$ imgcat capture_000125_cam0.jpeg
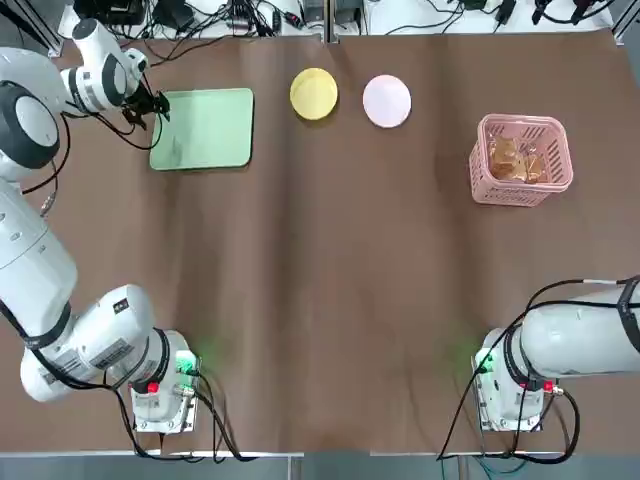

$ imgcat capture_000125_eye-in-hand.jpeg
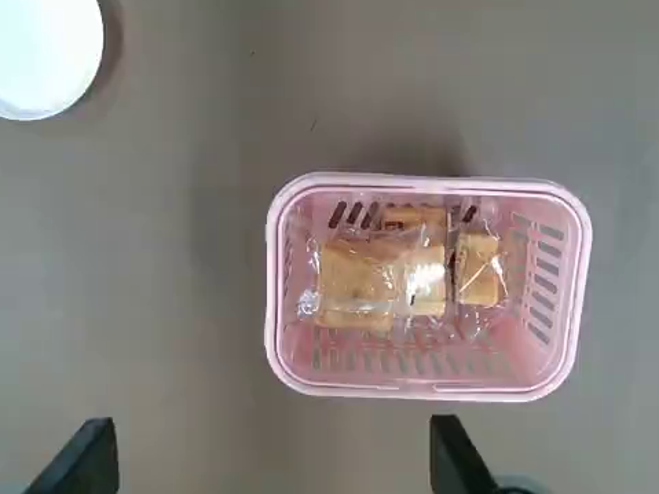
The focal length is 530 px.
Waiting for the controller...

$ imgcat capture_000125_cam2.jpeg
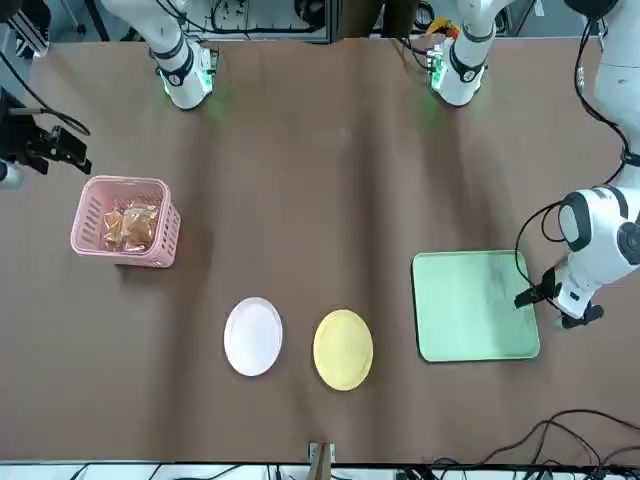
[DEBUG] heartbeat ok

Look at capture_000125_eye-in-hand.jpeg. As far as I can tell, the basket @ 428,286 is 50.5 centimetres from the camera.
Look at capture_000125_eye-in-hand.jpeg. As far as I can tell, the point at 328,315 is 50.2 centimetres from the camera.
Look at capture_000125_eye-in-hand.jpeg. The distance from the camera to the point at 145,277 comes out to 61.6 centimetres.
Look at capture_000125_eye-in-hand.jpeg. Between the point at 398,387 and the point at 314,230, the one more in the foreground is the point at 398,387.
